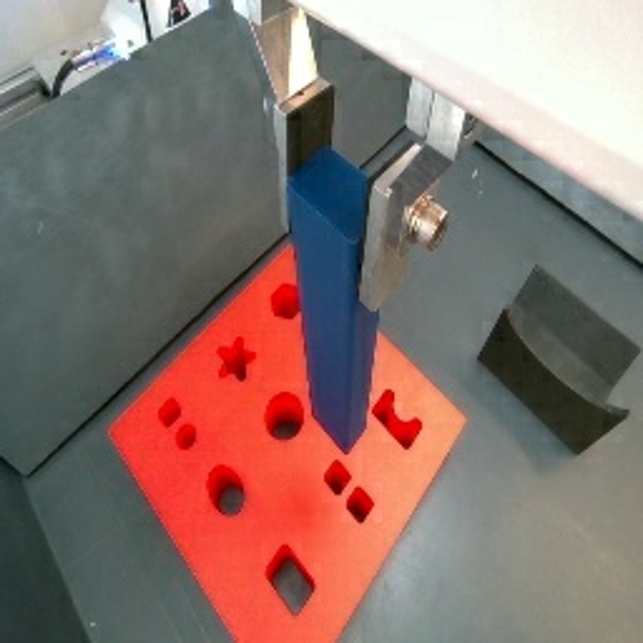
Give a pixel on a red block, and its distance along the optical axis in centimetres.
column 292, row 480, 33.2 cm
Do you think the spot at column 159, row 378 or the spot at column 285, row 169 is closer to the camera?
spot at column 285, row 169
